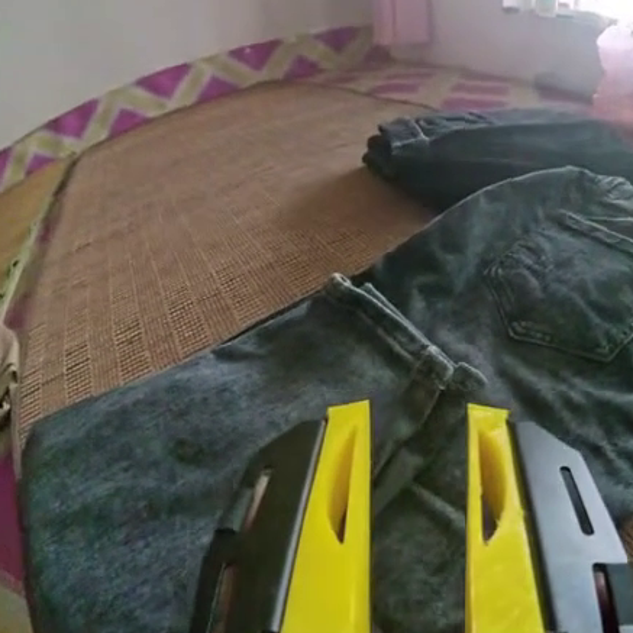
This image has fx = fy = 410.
In terms of distance from the camera, does the surface at column 588, row 342 exceed the surface at column 141, row 203? Return a boolean. false
How much distance lies between the surface at column 588, row 342 and the surface at column 244, row 441, point to point? No need to be exact. The distance is about 29 cm.
Depth to the surface at column 571, row 181, please. No need to be exact. Somewhere near 45 cm.
How far off is the surface at column 244, row 441 from whoever took this picture? No need to be exact. It's about 30 cm away.
between the surface at column 364, row 206 and the surface at column 107, row 113 which is further from camera I'd go with the surface at column 107, row 113.
